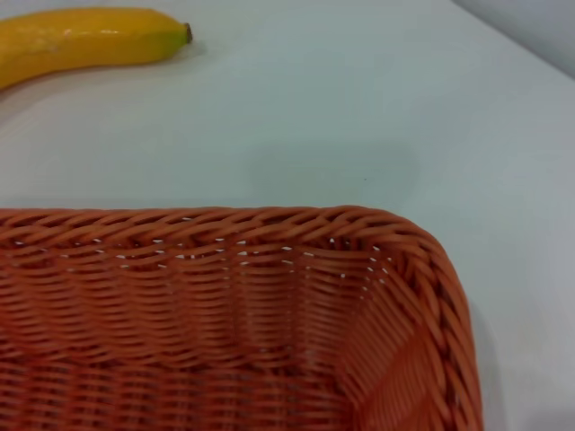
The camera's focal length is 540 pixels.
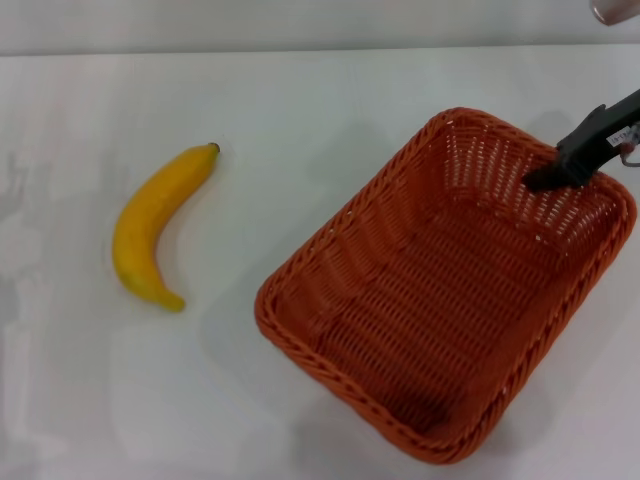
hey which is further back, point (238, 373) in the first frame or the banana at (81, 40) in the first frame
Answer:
the banana at (81, 40) in the first frame
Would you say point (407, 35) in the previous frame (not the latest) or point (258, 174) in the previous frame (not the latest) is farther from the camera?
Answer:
point (407, 35) in the previous frame (not the latest)
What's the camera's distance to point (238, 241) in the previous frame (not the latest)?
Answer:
approximately 20.5 cm
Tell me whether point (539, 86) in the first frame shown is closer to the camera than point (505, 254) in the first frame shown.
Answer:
no
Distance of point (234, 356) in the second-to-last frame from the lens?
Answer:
approximately 24.7 cm
